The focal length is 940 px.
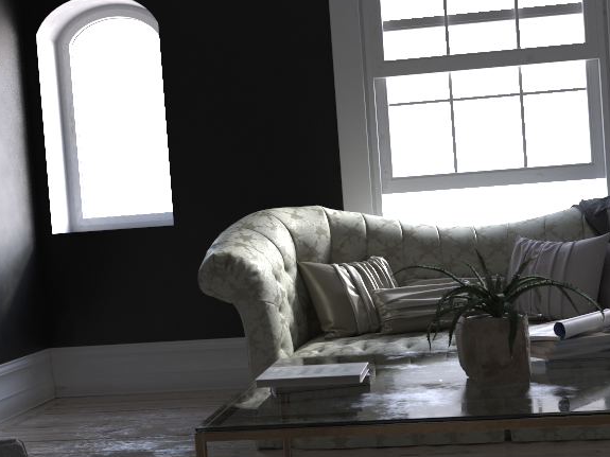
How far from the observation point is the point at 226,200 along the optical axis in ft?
20.0

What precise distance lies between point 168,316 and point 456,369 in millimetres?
3549

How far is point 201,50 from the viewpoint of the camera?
6100 millimetres

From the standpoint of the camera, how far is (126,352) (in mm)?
6210

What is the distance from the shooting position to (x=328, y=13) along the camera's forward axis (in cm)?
596

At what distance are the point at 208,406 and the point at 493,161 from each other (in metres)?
2.28

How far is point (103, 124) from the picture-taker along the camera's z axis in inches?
259

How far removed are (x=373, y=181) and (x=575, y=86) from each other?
1.36m

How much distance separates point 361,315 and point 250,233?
0.70 m

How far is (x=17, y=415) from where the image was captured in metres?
5.74

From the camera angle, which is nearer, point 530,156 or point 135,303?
point 530,156

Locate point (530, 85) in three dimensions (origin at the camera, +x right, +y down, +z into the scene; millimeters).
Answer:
(1387, -879, 5731)

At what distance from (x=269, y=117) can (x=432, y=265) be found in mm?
1561

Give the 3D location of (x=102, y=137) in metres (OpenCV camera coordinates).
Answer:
(-1.39, -0.63, 6.58)

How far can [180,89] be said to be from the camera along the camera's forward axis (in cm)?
613

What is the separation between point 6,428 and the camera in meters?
5.38

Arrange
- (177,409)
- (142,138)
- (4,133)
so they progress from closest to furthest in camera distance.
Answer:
(177,409), (4,133), (142,138)

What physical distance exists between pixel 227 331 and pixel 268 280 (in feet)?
5.70

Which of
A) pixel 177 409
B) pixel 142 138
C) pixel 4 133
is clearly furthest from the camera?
pixel 142 138

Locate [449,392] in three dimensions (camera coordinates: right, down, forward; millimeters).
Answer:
(394, 450, 2548)

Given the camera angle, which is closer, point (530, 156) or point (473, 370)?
point (473, 370)

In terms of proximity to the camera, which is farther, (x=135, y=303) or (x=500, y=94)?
(x=135, y=303)

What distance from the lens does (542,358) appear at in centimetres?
282
